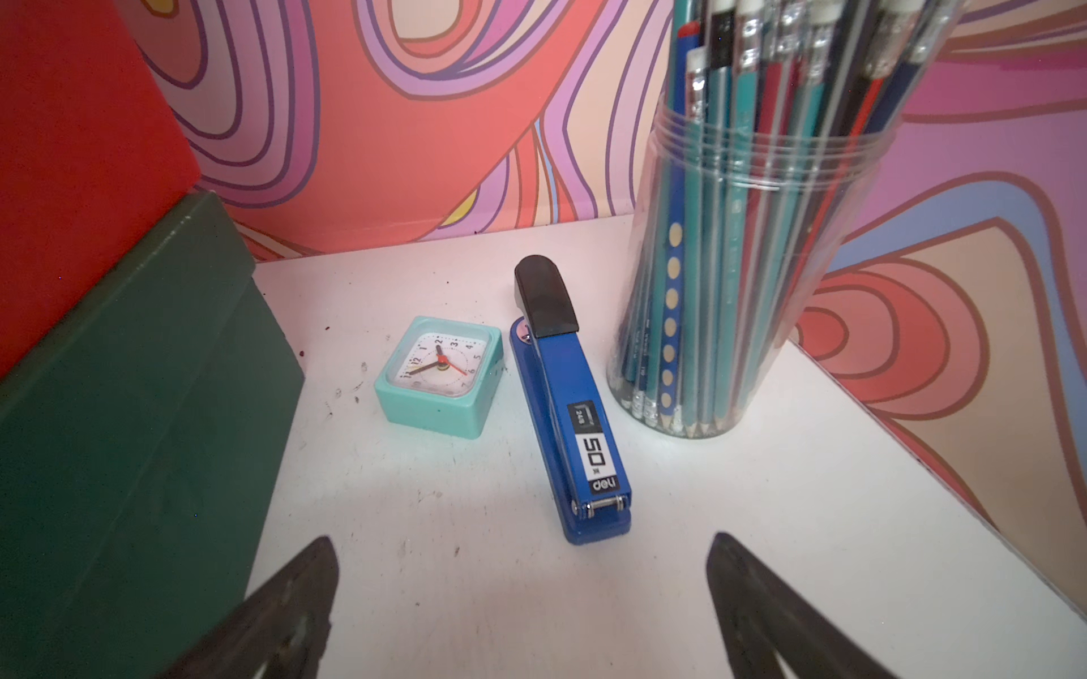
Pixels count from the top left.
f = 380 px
The physical length of the blue-black stapler comes to roughly 0.15 meters.
The estimated distance from the blue-black stapler at (590, 489) to the small teal clock at (436, 385) is 0.10 meters.
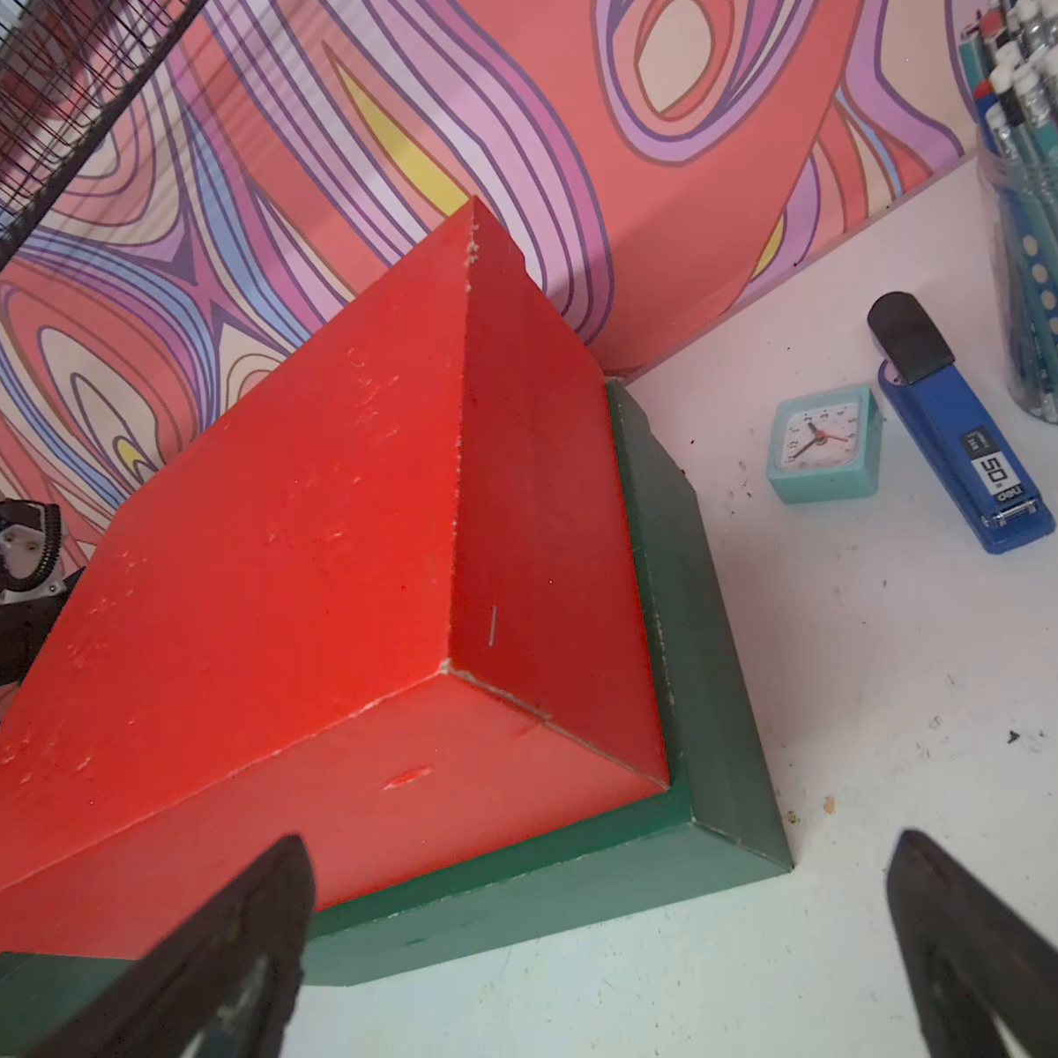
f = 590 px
The estimated distance from the small teal clock at (823, 443) to the red shoebox at (347, 655) is 0.31 meters.
